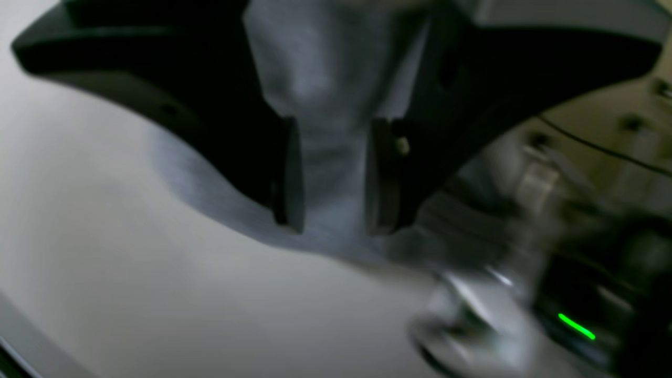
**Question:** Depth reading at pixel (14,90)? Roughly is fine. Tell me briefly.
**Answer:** Its depth is about 21cm.

